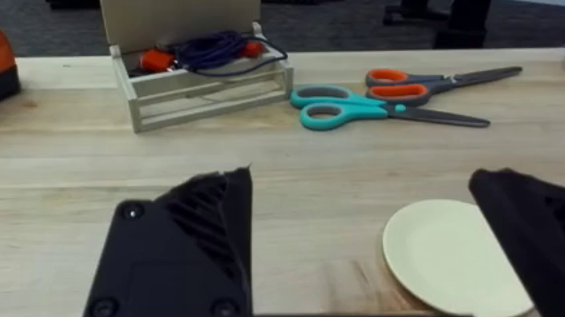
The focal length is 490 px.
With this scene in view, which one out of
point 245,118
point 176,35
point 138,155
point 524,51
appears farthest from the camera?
point 524,51

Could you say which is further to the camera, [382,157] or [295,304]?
[382,157]

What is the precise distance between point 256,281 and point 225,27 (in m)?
0.34

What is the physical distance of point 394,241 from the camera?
1.277 ft

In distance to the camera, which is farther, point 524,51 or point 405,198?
point 524,51

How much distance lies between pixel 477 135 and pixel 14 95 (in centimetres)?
52.3

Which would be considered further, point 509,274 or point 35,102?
point 35,102

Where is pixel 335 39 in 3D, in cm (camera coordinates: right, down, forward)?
(28.2, -64.1, 262.5)

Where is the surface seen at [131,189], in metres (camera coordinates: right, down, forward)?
(-0.136, 0.028, 0.434)

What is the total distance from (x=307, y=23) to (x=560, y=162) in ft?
8.04

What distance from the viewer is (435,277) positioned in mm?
364

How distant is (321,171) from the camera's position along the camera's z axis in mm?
461

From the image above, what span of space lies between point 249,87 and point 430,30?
2.42 meters

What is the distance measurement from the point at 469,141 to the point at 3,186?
451mm

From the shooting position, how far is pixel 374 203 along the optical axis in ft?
1.41

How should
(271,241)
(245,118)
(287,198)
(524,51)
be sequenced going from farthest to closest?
(524,51) → (245,118) → (287,198) → (271,241)

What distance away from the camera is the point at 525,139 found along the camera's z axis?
1.669 feet

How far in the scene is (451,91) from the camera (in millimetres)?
585

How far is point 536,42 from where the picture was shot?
2620 millimetres

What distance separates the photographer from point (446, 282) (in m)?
0.36

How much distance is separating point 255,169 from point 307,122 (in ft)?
0.29

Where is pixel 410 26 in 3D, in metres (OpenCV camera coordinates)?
(0.717, -0.748, 2.779)

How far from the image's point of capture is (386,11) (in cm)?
278.3
